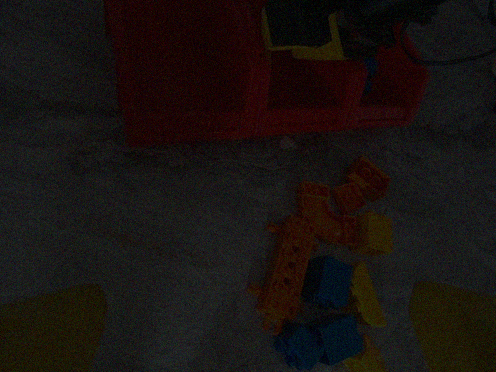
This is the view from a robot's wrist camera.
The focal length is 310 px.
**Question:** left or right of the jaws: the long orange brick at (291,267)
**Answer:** Right

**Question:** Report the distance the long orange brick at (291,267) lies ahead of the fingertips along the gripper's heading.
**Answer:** 0.161 metres

